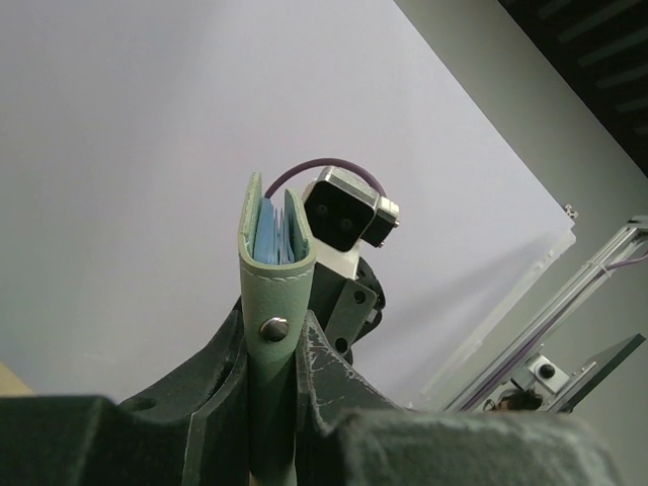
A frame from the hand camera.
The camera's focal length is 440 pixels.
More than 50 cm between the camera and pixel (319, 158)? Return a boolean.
true
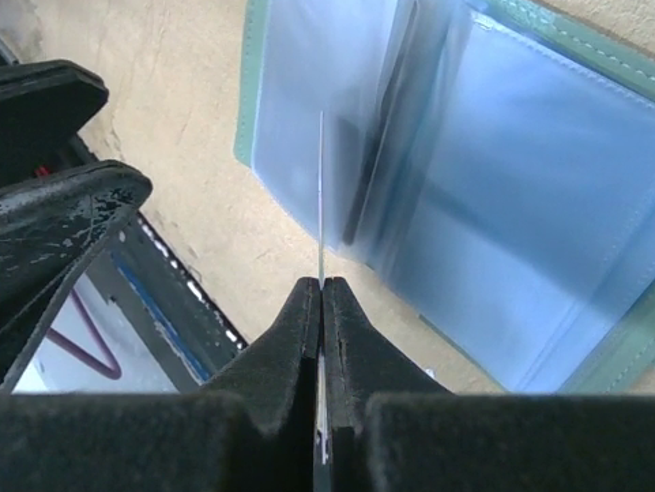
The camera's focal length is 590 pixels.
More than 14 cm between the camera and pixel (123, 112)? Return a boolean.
true
